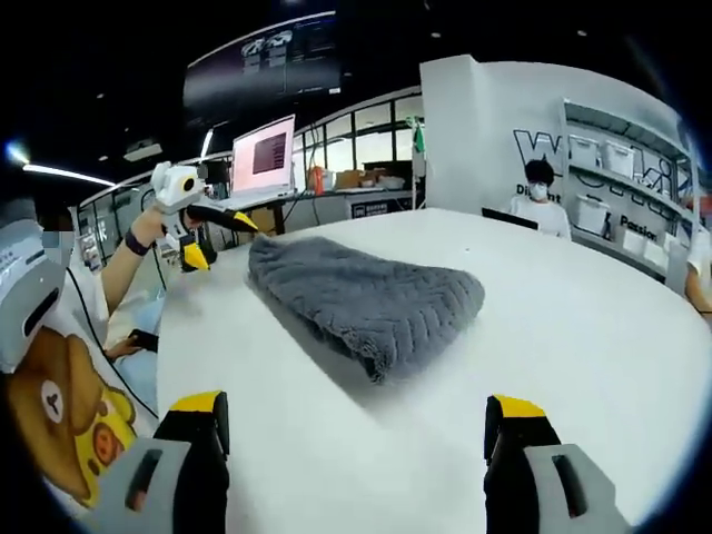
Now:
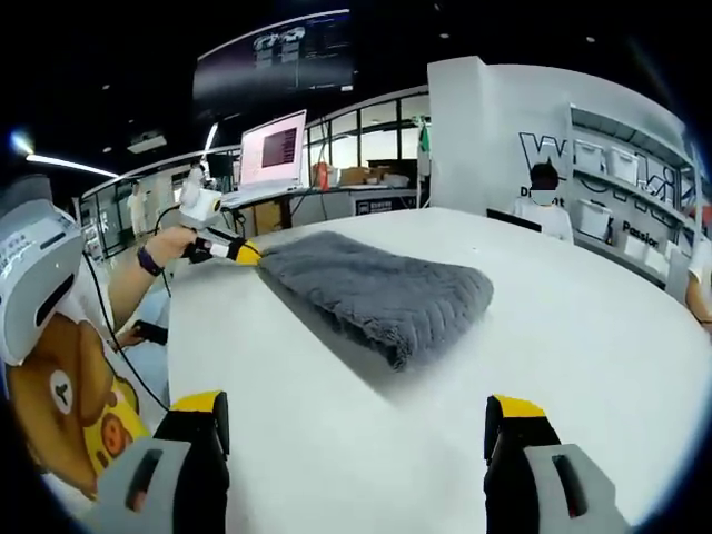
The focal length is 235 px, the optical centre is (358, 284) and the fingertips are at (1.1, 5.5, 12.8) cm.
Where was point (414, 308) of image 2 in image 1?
[396, 318]
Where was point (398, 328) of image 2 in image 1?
[376, 340]
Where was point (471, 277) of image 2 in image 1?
[460, 282]
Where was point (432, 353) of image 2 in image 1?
[412, 365]
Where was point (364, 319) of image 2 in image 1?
[342, 330]
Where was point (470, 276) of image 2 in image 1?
[459, 281]
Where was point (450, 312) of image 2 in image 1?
[434, 320]
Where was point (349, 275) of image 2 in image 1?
[336, 282]
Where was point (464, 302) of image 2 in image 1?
[452, 310]
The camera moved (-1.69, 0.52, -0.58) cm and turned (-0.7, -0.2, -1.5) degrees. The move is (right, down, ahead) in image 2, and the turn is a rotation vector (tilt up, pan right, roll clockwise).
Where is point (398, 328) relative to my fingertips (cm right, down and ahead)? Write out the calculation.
Match in image 1: (376, 340)
Lens distortion: small
With the camera's turn undone = (376, 340) rotated by (0.7, 0.2, 1.5) degrees = (375, 337)
Shift in x = 375 - 398 = -23 px
Pixels from centre = 375 - 358 = 17 px
Depth = (focal length * move right - pixels from centre * move ahead) / shift = (235 * (-1.69) - 17 * (-0.58)) / (-23) = (-397.15 - (-9.86)) / (-23) = -387.29 / (-23) = 16.8 cm
Right of the camera: about 3.0 cm
Down from the camera: about 3.2 cm
Offset = (right, down, depth) - fingertips = (3.0, 3.2, 16.8) - (1.1, 5.5, 12.8) = (1.9, -2.3, 4.0) cm
Would closing now pinch that exact spot? no
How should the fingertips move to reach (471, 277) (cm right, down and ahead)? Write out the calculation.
Match in image 1: (460, 282)
Lens distortion: too large to triangulate
Depth by eye: about 25.0 cm
Right of the camera: about 13.1 cm
Down from the camera: about -0.9 cm
Offset = (right, down, depth) - fingertips = (13.1, -0.9, 25.0) - (1.1, 5.5, 12.8) = (12.0, -6.4, 12.2) cm
Would closing now pinch that exact spot? no
